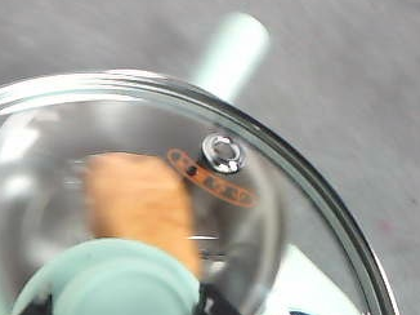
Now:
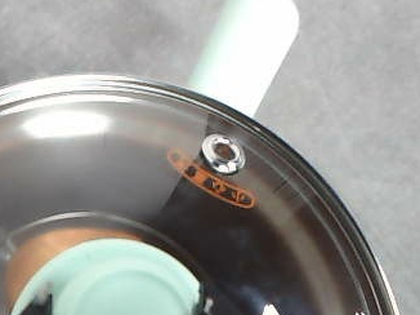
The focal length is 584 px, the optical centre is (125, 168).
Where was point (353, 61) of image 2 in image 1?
[318, 72]
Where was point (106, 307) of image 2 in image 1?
moved
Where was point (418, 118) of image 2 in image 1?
[363, 114]
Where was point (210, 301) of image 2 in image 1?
on the gripper
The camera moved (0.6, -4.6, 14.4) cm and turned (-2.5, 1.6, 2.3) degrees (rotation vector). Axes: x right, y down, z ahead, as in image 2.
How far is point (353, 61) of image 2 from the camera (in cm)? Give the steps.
Match in image 1: (318, 72)
Lens distortion: small
Corrected for the turn = (318, 72) rotated by (2.5, -1.6, -2.3) degrees = (297, 39)
Parallax in x = 297 - 353 = -56 px
Pixels from centre = 297 - 125 = 172 px
Depth = (focal length × move right - pixels from centre × move ahead) / parallax = (584 × 0.6 - 172 × 14.4) / (-56) = (350.4 - 2476.8) / (-56) = -2126.4 / (-56) = 38.0 cm
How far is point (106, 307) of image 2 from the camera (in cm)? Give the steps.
Match in image 1: it moved, so can't triangulate
Depth ≈ 11.1 cm
